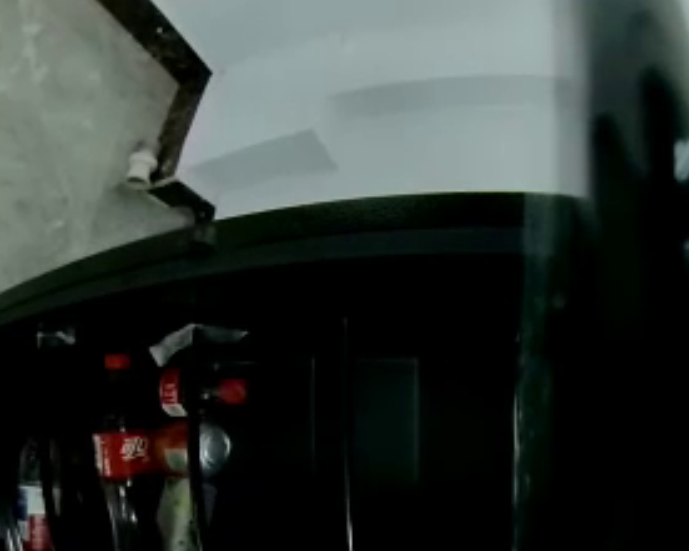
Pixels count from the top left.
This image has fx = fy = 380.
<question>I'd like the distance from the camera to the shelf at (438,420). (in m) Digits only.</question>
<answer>0.426</answer>
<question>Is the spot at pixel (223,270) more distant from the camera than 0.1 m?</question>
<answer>yes</answer>
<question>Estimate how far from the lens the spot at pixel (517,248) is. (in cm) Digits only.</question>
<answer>17.5</answer>
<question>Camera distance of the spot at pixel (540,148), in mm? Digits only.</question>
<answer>581</answer>
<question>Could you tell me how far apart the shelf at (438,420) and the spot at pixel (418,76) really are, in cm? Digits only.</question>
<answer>60.3</answer>
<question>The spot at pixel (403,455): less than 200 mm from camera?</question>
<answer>no</answer>
